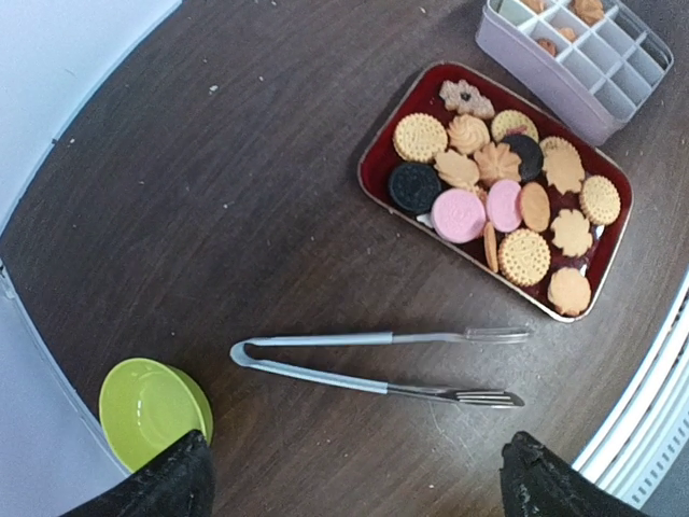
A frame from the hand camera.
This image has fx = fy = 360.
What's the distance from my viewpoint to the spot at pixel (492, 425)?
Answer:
281 millimetres
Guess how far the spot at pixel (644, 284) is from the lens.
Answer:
284 millimetres
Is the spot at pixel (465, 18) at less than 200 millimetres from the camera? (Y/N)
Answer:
N
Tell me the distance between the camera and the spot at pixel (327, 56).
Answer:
336 millimetres
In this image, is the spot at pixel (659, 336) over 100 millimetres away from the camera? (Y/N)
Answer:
Y
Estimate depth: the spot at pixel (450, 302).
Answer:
297 millimetres
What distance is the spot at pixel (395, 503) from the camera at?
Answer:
278 millimetres
